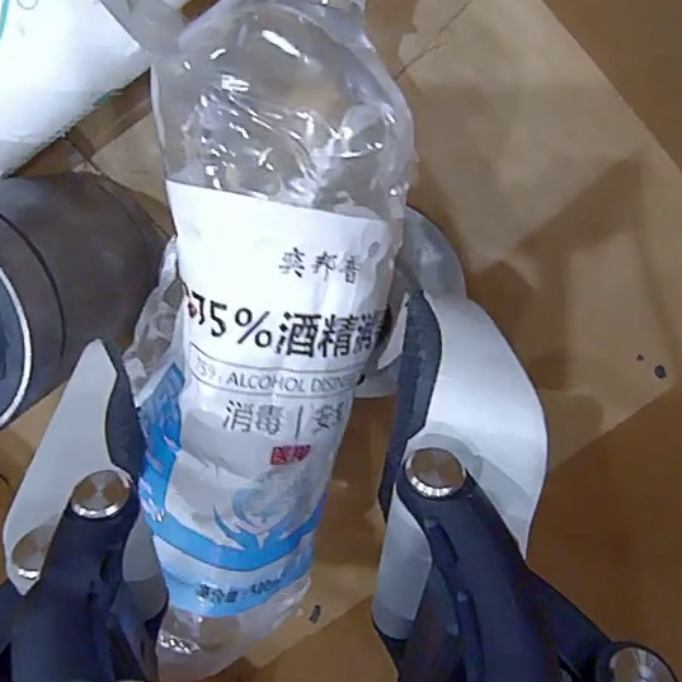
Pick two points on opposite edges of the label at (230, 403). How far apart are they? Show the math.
Real size: about 3.9 cm
Edges: (149, 394), (347, 418)
Apparent size = sqrt((347 - 149)^2 + (418 - 394)^2) = 199 px
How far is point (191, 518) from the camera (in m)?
0.123
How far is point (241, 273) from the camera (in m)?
0.106
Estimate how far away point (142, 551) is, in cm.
8.1
